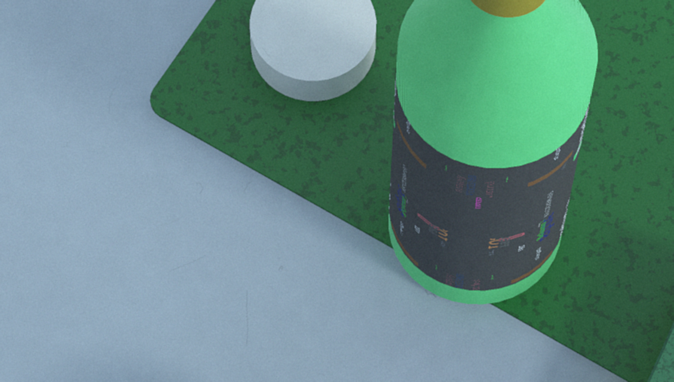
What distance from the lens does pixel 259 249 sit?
106.2 centimetres

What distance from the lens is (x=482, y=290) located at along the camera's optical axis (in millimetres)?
1038

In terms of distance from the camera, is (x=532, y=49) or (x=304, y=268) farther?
(x=304, y=268)

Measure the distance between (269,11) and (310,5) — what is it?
0.65 inches

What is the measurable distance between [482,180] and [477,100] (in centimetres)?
4.9

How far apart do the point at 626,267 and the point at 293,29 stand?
0.164 metres

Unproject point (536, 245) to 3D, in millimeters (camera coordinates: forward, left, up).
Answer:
(1013, -76, -21)

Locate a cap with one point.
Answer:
(313, 45)

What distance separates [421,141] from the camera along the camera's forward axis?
3.072 feet

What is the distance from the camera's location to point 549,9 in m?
0.885

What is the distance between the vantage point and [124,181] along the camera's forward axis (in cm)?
107.4

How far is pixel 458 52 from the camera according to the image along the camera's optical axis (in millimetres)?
891

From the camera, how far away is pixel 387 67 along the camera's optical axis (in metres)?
1.092

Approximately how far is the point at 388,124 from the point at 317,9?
0.054 m

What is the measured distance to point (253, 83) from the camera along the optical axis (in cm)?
108.9

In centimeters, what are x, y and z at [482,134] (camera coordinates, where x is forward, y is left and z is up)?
(90.8, -4.9, 1.9)

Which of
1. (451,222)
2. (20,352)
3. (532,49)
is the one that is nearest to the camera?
(532,49)

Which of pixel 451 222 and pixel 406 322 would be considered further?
pixel 406 322
